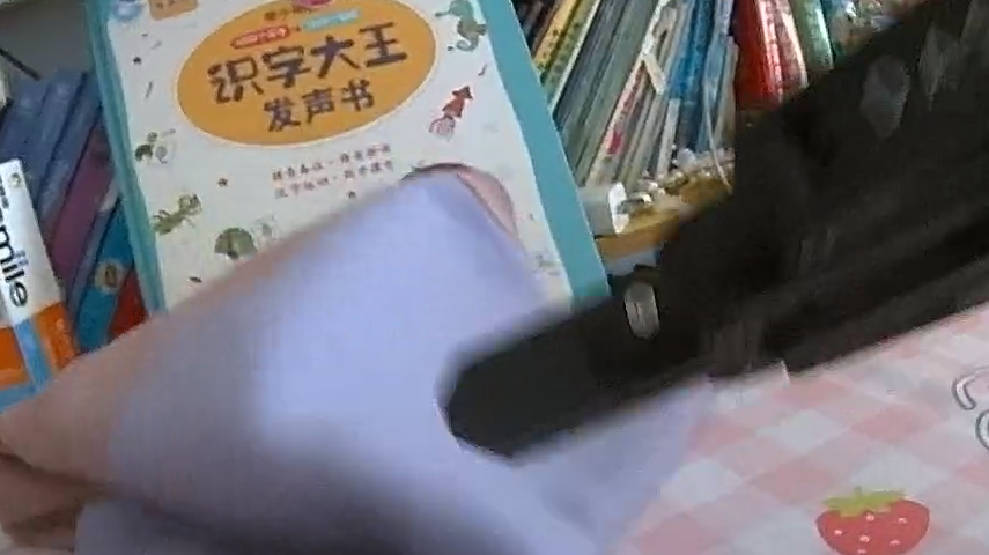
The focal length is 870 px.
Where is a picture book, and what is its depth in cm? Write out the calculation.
Pixel: (282, 75)
Endpoints: (119, 178), (542, 91)
Size in the image = √((542 − 119)² + (178 − 91)²) = 432 px
Actual size ≈ 24.2 cm
Distance from the camera = focal length × actual size ÷ size in the image = 870 × 24.2 ÷ 432 = 48.7 cm
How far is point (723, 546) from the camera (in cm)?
25.4
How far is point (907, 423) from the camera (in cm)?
28.7
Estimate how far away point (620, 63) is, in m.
0.556
